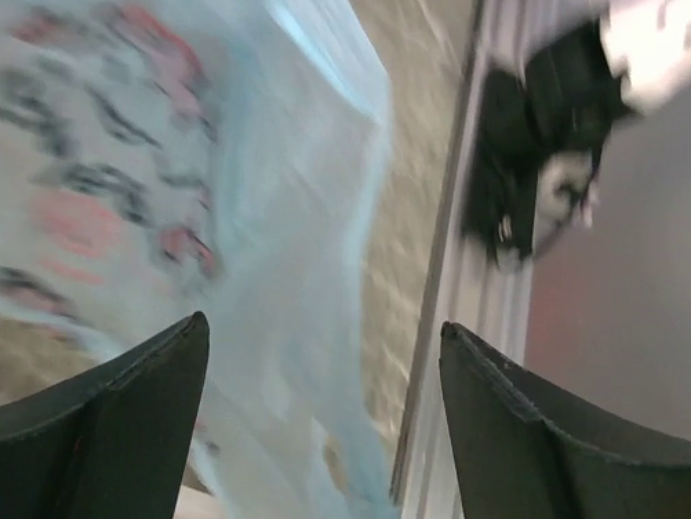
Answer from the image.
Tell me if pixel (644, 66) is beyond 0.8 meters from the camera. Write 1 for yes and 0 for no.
0

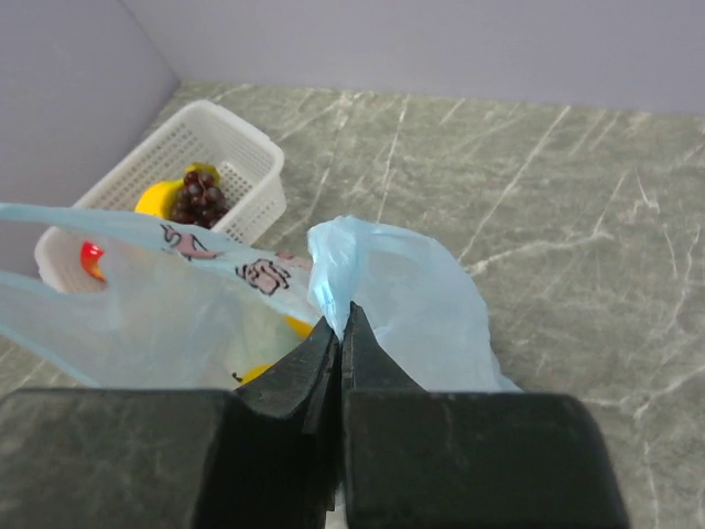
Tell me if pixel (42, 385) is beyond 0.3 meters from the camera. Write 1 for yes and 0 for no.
1

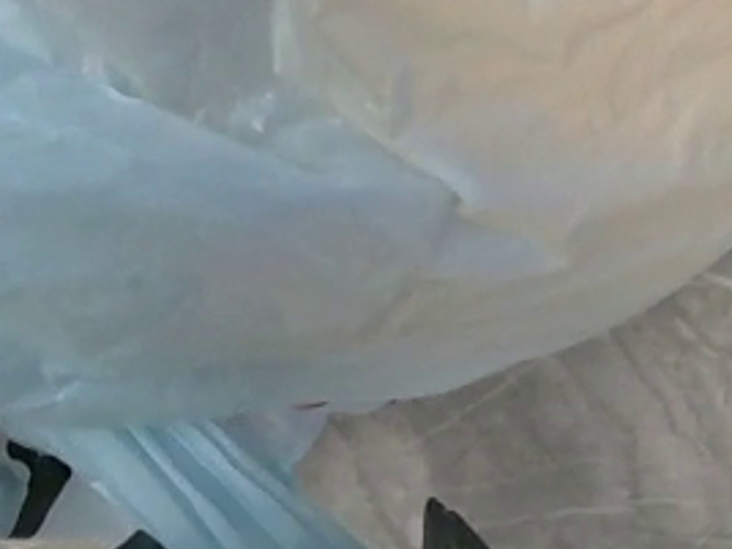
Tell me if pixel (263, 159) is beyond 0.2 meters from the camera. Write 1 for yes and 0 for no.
0

